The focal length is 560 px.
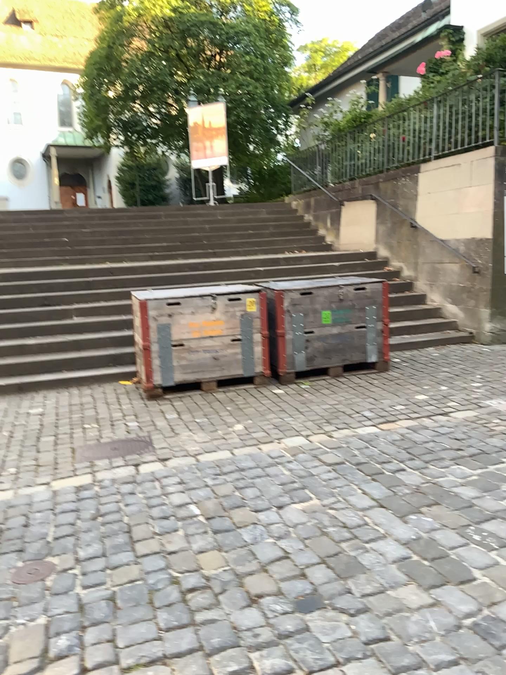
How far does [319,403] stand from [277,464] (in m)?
1.36

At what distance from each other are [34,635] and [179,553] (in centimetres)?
68

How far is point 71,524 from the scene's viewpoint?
2828mm

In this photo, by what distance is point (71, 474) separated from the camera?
11.4ft

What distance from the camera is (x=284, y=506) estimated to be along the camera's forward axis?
291cm

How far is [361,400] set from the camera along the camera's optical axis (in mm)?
4750

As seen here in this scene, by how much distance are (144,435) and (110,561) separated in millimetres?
1658

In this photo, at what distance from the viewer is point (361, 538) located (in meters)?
2.55

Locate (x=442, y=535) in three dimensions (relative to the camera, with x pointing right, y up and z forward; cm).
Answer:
(85, -92, 251)

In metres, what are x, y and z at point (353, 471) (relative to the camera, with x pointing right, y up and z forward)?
(0.59, -0.83, 3.28)

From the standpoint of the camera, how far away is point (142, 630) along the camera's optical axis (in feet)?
6.59

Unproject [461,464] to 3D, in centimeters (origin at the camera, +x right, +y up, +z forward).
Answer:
(123, -79, 331)

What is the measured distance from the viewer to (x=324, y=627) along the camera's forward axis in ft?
6.41

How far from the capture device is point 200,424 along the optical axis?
4281mm

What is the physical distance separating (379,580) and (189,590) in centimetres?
75

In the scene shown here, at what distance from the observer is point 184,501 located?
9.88 ft

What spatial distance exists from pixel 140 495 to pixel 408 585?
155 cm
